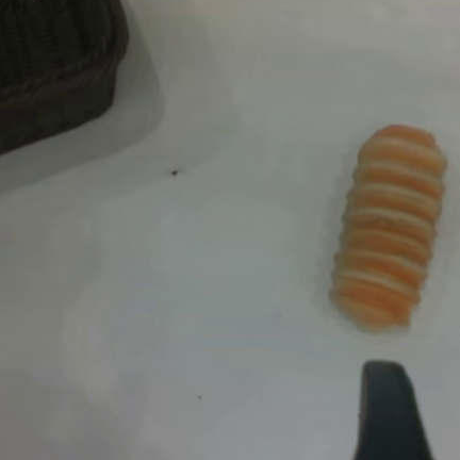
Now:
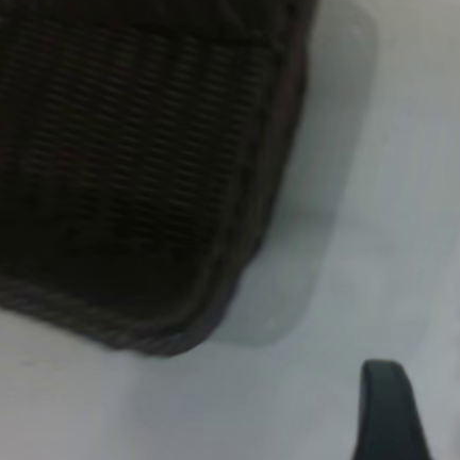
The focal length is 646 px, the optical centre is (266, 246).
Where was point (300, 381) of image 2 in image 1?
[200, 310]
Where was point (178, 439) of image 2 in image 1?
[96, 357]
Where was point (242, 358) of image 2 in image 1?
[154, 296]
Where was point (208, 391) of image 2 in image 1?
[125, 320]
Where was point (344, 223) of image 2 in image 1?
[237, 204]
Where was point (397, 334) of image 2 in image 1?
[272, 277]
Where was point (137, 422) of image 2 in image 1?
[61, 346]
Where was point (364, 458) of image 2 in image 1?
on the gripper
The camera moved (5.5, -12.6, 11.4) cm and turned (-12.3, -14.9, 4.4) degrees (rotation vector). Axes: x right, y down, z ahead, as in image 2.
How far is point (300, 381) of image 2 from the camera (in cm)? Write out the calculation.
Match in image 1: (200, 310)
Lens distortion: small
Without the rotation = (200, 310) rotated by (12.3, 14.9, -4.4) degrees = (369, 168)
Parallax in y = 168 - 381 = -213 px
Pixels from centre = 168 - 246 = -78 px
Depth = (focal length × move down - pixels from centre × move ahead) / parallax = (646 × (-12.6) - (-78) × 11.4) / (-213) = (-8139.6 - (-889.2)) / (-213) = -7250.4 / (-213) = 34.0 cm
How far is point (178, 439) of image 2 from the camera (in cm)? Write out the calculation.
Match in image 1: (96, 357)
Lens distortion: small
Without the rotation = (96, 357) rotated by (12.3, 14.9, -4.4) degrees = (273, 221)
Parallax in y = 221 - 439 = -218 px
Pixels from centre = 221 - 246 = -25 px
Depth = (focal length × move down - pixels from centre × move ahead) / parallax = (646 × (-12.6) - (-25) × 11.4) / (-218) = (-8139.6 - (-285)) / (-218) = -7854.6 / (-218) = 36.0 cm
